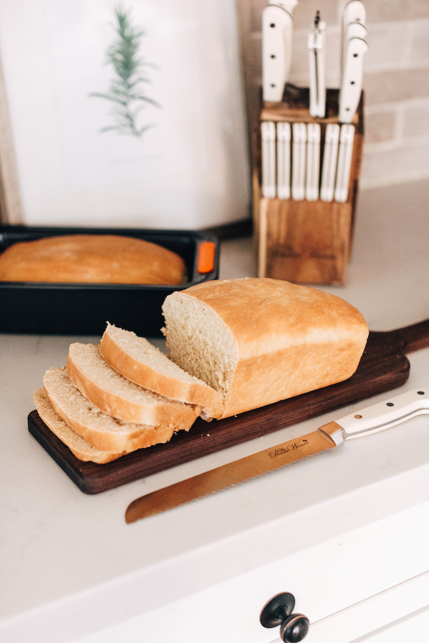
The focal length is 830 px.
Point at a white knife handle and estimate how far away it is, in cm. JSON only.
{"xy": [275, 51], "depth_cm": 88.9}
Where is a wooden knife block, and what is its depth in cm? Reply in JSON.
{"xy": [304, 221], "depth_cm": 96.5}
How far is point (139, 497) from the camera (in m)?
0.693
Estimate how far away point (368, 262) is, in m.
1.058
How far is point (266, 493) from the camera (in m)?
0.705
